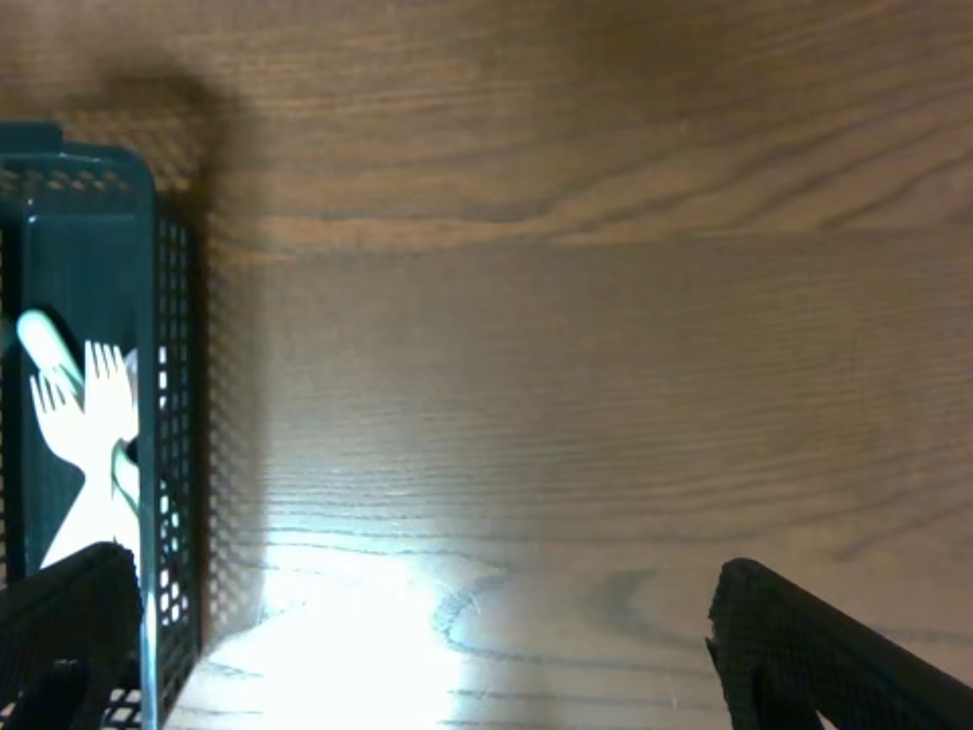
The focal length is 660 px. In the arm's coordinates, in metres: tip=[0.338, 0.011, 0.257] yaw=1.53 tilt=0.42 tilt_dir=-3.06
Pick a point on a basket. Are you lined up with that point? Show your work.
Basket: at (23, 222)
Going straight down, the gripper lands at: (447, 419)
Offset right in the image ≈ -0.237 m
Offset up in the image ≈ 0.108 m
Image right, in the arm's axes = (cos(yaw), sin(yaw)) = (cos(1.53), sin(1.53)) = (0.041, 0.999)
Image up, in the arm's axes = (-sin(yaw), cos(yaw)) = (-0.999, 0.041)
Move = offset right · image right + offset up · image up = -0.237 · (0.041, 0.999) + 0.108 · (-0.999, 0.041) = (-0.118, -0.232) m
Goal = tip + move = (0.338, 0.011) + (-0.118, -0.232) = (0.220, -0.221) m
Length of the move = √((-0.118)² + (-0.232)²) = 0.260 m
Lined up (within 0.02 m)? 0.260 ≥ 0.02, so no
